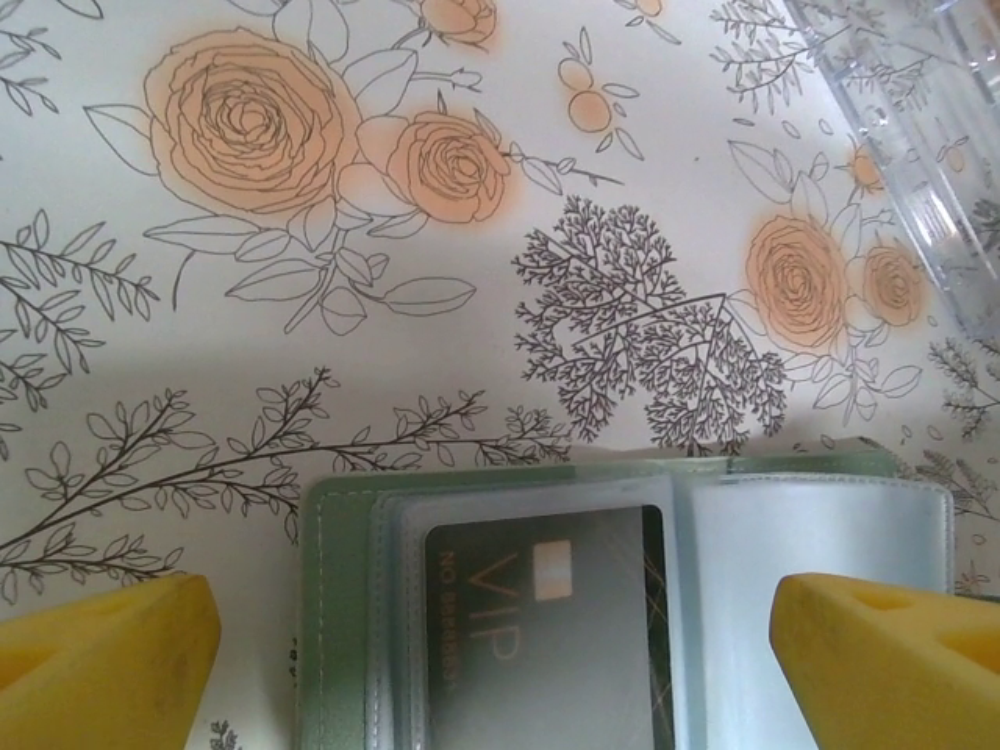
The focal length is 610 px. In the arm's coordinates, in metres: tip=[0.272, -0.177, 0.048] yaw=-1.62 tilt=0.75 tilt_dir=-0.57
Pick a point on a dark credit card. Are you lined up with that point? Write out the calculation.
Dark credit card: at (550, 652)
Where the gripper would land if lowered vertically: (468, 580)
Gap right in the image ≈ 0.017 m
Gap up in the image ≈ -0.015 m
Image right, in the arm's axes = (cos(yaw), sin(yaw)) = (cos(-1.62), sin(-1.62)) = (-0.049, -0.999)
Image up, in the arm's axes = (-sin(yaw), cos(yaw)) = (0.999, -0.049)
Move = gap right × image right + gap up × image up = 0.017 × (-0.049, -0.999) + (-0.015) × (0.999, -0.049) = (-0.016, -0.016) m
New position = tip + move = (0.272, -0.177) + (-0.016, -0.016) = (0.256, -0.193) m
Distance to move = √((-0.016)² + (-0.016)²) = 0.023 m
Lined up (within 0.02 m)? 0.023 ≥ 0.02, so no
